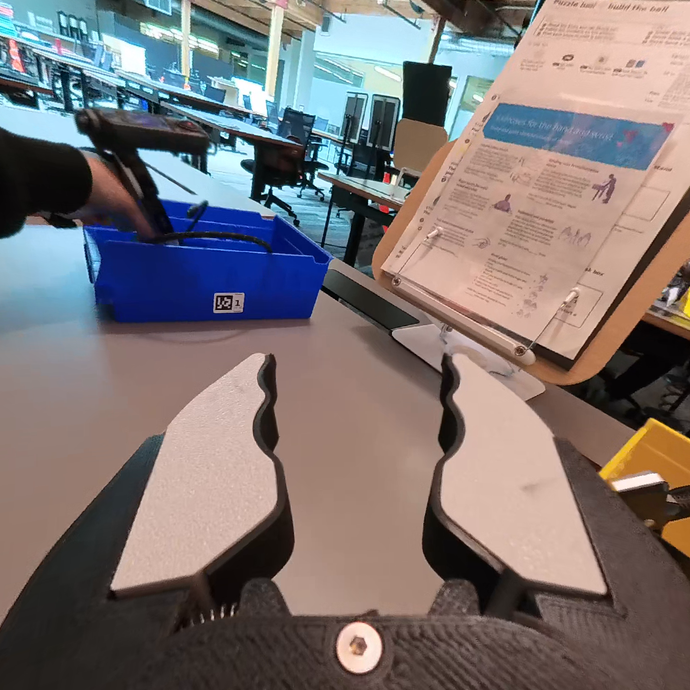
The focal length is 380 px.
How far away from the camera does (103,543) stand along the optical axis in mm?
65

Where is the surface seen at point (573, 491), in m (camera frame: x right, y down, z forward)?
(0.046, 0.030, 0.073)

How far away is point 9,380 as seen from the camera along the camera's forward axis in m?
0.355

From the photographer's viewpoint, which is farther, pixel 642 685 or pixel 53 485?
pixel 53 485

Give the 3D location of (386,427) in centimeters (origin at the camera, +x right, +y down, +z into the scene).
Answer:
(4.8, 9.5, 41.9)

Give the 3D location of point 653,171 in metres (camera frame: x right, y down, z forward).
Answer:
(0.337, -0.185, 0.426)

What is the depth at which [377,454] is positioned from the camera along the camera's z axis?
14.89 inches

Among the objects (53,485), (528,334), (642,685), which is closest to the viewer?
(642,685)

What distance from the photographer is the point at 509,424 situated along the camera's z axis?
0.299 ft

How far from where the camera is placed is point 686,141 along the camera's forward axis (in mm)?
419

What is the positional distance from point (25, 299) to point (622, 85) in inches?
29.56

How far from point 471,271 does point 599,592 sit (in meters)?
0.477

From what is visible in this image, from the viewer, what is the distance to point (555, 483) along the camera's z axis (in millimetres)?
74

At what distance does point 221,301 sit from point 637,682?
52.9cm

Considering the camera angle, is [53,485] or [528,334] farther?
[528,334]

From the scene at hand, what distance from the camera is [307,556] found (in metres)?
0.265

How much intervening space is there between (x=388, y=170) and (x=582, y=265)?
3785mm

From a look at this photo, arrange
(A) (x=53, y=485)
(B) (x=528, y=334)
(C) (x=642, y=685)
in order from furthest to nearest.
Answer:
(B) (x=528, y=334), (A) (x=53, y=485), (C) (x=642, y=685)

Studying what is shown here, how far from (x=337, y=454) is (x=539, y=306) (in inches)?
11.40

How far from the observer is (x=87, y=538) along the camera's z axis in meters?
0.066

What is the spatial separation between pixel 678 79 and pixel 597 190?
0.145m

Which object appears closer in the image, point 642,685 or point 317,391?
point 642,685

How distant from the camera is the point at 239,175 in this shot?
508.8 cm
